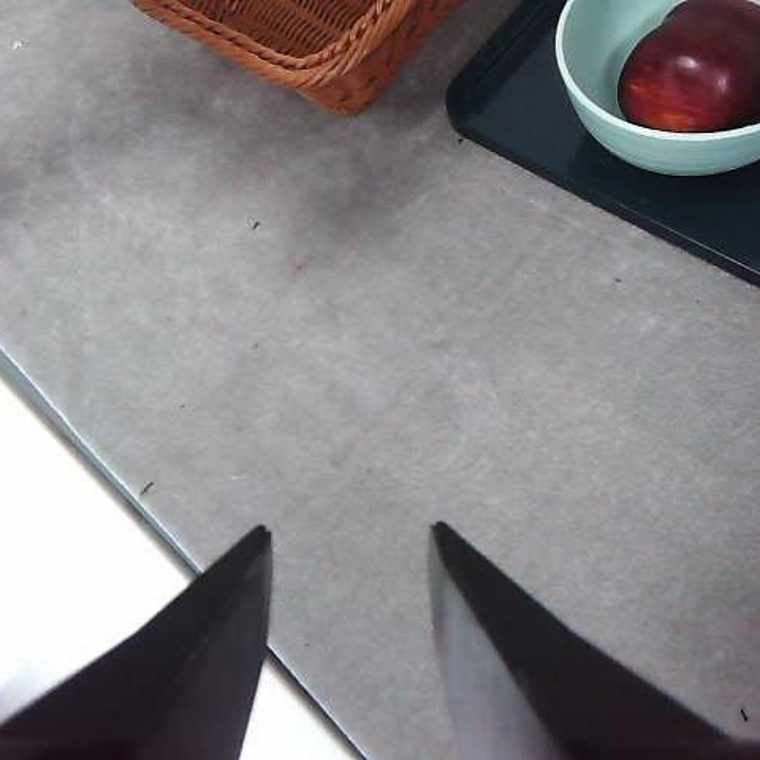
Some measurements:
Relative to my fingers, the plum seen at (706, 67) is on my right.
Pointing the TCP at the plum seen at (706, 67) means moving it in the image up.
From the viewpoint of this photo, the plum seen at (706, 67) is 29cm away.
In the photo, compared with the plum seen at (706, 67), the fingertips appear lower.
